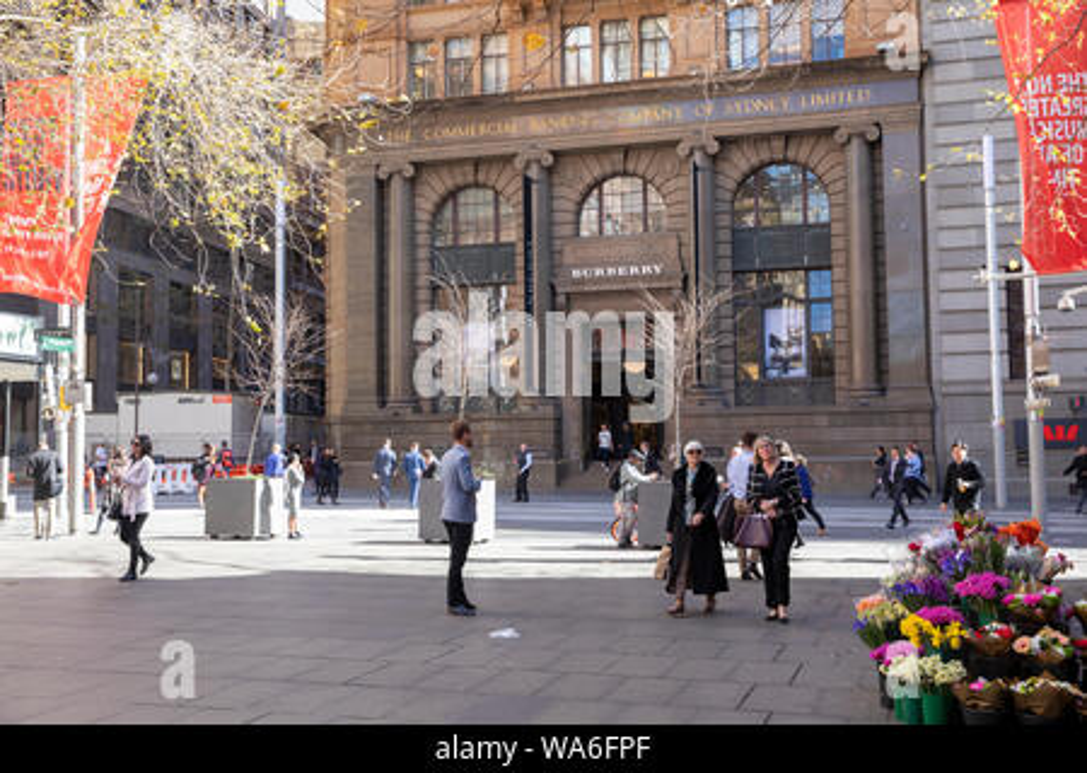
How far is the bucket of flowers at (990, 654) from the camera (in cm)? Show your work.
Edges: (992, 622), (992, 679)
Physical size ~ 32.6 cm
Size in the image = 679 - 622 = 57 px
Focal length ~ 1020 px
Distance from the camera = focal length * physical size / size in the image = 1020 * 32.6 / 57 = 583.4 cm
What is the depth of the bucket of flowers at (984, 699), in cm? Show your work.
Edges: (954, 695), (1008, 695)
Physical size ~ 29.1 cm
Size in the image = 1008 - 954 = 54 px
Distance from the camera = focal length * physical size / size in the image = 1020 * 29.1 / 54 = 549.7 cm
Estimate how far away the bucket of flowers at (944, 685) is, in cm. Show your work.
Edges: (938, 655), (938, 724)
Physical size ~ 38.9 cm
Size in the image = 724 - 655 = 69 px
Distance from the camera = focal length * physical size / size in the image = 1020 * 38.9 / 69 = 575.0 cm
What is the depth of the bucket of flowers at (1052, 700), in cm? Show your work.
Edges: (1012, 703), (1086, 696)
Physical size ~ 39.6 cm
Size in the image = sqrt((1086 - 1012)**2 + (703 - 696)**2) = 74 px
Distance from the camera = focal length * physical size / size in the image = 1020 * 39.6 / 74 = 545.8 cm
